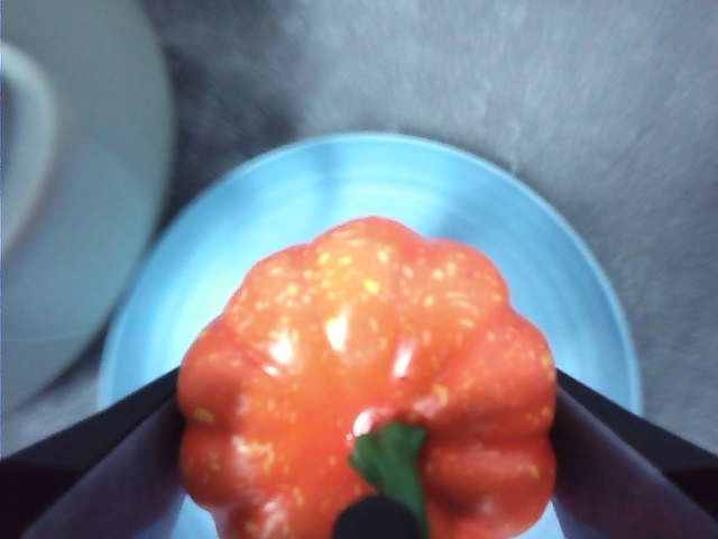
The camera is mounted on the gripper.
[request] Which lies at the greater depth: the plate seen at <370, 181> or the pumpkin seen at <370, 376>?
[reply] the plate
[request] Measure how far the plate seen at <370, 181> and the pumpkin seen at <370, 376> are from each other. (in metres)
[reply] ~0.141 metres
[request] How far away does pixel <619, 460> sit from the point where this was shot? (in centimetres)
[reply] ~9.0 centimetres
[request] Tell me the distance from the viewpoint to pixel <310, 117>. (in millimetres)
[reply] ~240 millimetres
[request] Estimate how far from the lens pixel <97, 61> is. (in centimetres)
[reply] ~16.7 centimetres
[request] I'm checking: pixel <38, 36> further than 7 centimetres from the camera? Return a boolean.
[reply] true
